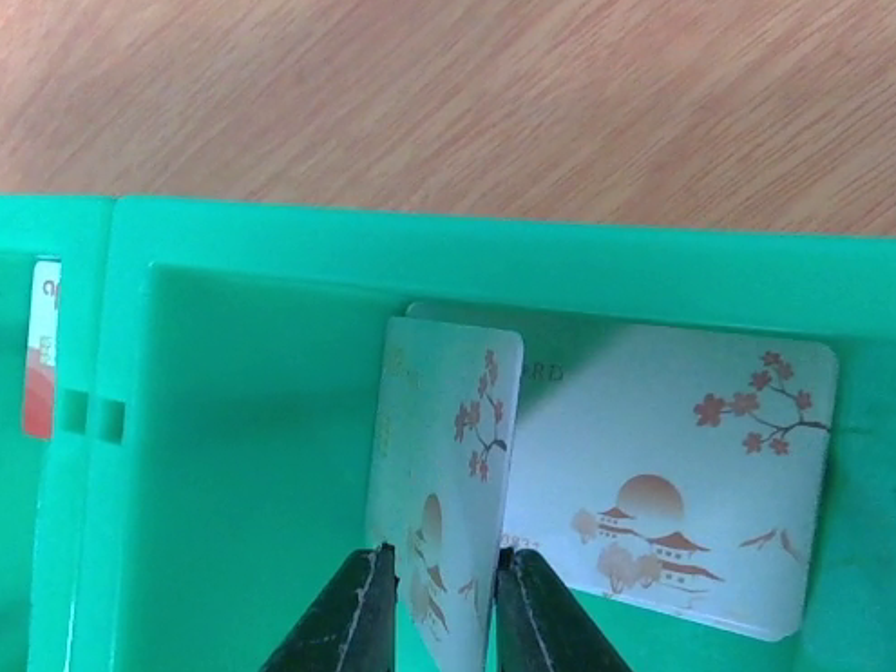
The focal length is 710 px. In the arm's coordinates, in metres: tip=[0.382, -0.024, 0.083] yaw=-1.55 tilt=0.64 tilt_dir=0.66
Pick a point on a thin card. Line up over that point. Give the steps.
Thin card: at (672, 444)
Spot straight below the gripper: (553, 512)
Offset right in the image ≈ 0.023 m
Offset up in the image ≈ 0.015 m
Image right, in the arm's axes = (cos(yaw), sin(yaw)) = (cos(-1.55), sin(-1.55)) = (0.021, -1.000)
Image up, in the arm's axes = (-sin(yaw), cos(yaw)) = (1.000, 0.021)
Move = offset right × image right + offset up × image up = 0.023 × (0.021, -1.000) + 0.015 × (1.000, 0.021) = (0.015, -0.023) m
New position = tip + move = (0.382, -0.024) + (0.015, -0.023) = (0.397, -0.047) m
Length of the move = √(0.015² + (-0.023)²) = 0.027 m
Lined up already (within 0.02 m)? 0.027 ≥ 0.02, so no
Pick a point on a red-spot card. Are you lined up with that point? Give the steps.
Red-spot card: at (33, 430)
Spot straight below the gripper: (553, 512)
Offset right in the image ≈ -0.165 m
Offset up in the image ≈ 0.010 m
Image right, in the arm's axes = (cos(yaw), sin(yaw)) = (cos(-1.55), sin(-1.55)) = (0.021, -1.000)
Image up, in the arm's axes = (-sin(yaw), cos(yaw)) = (1.000, 0.021)
Move = offset right × image right + offset up × image up = -0.165 × (0.021, -1.000) + 0.010 × (1.000, 0.021) = (0.007, 0.165) m
New position = tip + move = (0.382, -0.024) + (0.007, 0.165) = (0.389, 0.141) m
Length of the move = √(0.007² + 0.165²) = 0.165 m
Lined up (within 0.02 m)? 0.165 ≥ 0.02, so no
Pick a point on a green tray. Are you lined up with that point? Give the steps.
Green tray: at (194, 495)
Spot straight below the gripper: (553, 512)
Offset right in the image ≈ -0.048 m
Offset up in the image ≈ 0.008 m
Image right, in the arm's axes = (cos(yaw), sin(yaw)) = (cos(-1.55), sin(-1.55)) = (0.021, -1.000)
Image up, in the arm's axes = (-sin(yaw), cos(yaw)) = (1.000, 0.021)
Move = offset right × image right + offset up × image up = -0.048 × (0.021, -1.000) + 0.008 × (1.000, 0.021) = (0.007, 0.048) m
New position = tip + move = (0.382, -0.024) + (0.007, 0.048) = (0.389, 0.024) m
Length of the move = √(0.007² + 0.048²) = 0.049 m
Lined up (within 0.02 m)? 0.049 ≥ 0.02, so no
